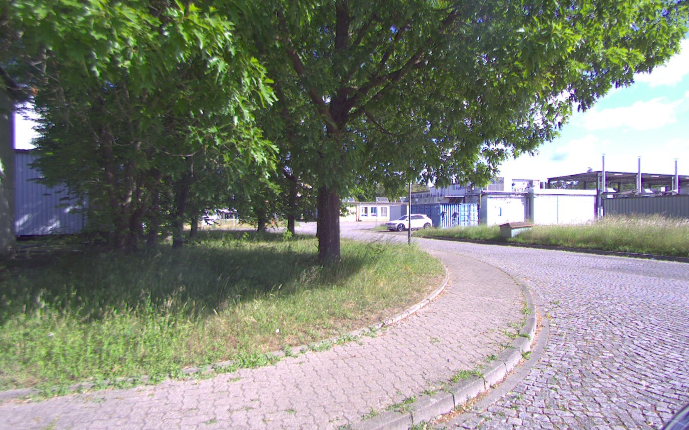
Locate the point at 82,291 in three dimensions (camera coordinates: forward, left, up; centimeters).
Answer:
(560, 353, -99)

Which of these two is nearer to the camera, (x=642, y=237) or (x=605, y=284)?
(x=605, y=284)

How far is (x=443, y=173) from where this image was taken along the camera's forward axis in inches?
310

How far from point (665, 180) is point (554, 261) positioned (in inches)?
2704

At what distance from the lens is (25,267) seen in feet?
32.6

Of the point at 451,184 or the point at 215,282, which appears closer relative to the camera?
the point at 215,282

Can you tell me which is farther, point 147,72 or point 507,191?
point 507,191

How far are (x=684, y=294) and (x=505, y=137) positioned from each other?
14.3 feet

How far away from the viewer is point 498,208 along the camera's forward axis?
1737 inches

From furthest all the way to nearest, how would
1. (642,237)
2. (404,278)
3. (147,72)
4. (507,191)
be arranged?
(507,191) > (642,237) > (404,278) > (147,72)

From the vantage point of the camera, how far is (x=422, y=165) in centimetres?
782

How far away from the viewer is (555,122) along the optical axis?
8.37 m

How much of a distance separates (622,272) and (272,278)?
30.6 feet

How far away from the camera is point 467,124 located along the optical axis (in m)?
8.04

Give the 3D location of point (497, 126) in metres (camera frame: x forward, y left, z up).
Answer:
(7.02, -2.62, 1.46)

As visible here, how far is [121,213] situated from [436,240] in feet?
58.4

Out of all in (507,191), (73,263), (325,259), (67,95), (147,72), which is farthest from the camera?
(507,191)

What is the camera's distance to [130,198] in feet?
37.1

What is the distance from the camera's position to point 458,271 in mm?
10191

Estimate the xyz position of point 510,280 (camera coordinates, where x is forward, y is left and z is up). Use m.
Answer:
(8.98, -3.64, -1.38)

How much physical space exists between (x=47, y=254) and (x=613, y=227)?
2181 centimetres

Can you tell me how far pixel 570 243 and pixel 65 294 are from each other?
1992 centimetres

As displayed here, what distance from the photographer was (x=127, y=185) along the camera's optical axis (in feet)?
34.6
